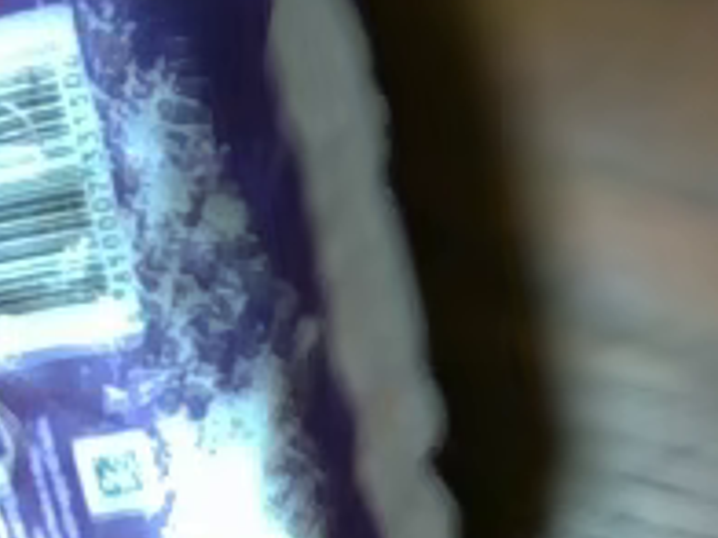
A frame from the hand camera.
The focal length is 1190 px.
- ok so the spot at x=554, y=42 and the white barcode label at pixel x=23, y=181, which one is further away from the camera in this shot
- The spot at x=554, y=42.
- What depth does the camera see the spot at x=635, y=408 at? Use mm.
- About 164 mm.
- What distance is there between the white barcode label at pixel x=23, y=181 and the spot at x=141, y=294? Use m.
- About 0.016 m.
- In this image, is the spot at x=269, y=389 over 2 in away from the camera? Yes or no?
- Yes.
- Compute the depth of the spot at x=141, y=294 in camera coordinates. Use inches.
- About 4.6 in.
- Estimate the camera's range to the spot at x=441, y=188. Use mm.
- About 164 mm.
